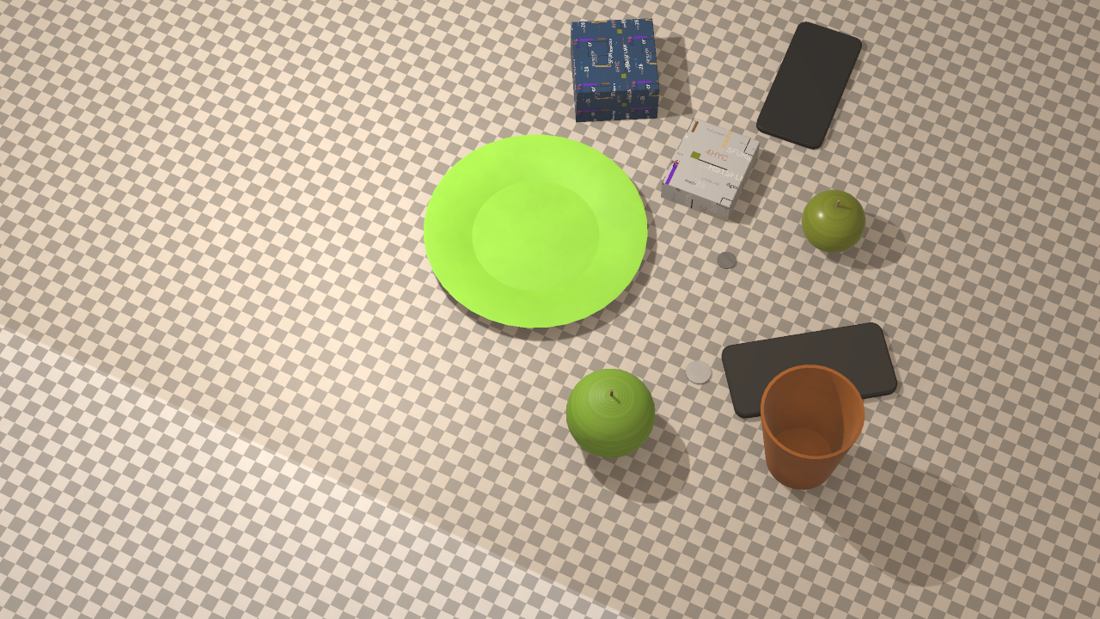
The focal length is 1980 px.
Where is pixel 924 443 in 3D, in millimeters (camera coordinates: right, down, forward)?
(348, 124, 1837)

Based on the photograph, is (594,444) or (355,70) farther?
(355,70)

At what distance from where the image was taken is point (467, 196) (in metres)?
1.953

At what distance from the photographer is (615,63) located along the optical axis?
197.5cm

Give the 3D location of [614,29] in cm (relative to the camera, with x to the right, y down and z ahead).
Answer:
(6.5, -28.2, 199.4)

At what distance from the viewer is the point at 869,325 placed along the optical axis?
1.886 meters

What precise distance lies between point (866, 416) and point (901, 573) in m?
0.157

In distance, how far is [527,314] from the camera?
74.28 inches

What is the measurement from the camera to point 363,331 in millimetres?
1894

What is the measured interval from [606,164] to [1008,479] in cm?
49.5

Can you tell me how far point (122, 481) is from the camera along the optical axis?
182.1 cm

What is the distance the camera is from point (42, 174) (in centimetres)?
197.8

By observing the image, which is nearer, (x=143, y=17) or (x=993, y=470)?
(x=993, y=470)

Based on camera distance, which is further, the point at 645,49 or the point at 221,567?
the point at 645,49

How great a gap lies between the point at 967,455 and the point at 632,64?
507 mm

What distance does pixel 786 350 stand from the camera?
187.4cm

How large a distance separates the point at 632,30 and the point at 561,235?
22.7cm

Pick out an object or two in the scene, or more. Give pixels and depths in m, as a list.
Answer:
- phone (809,85): 2.016 m
- cup (809,424): 1.834 m
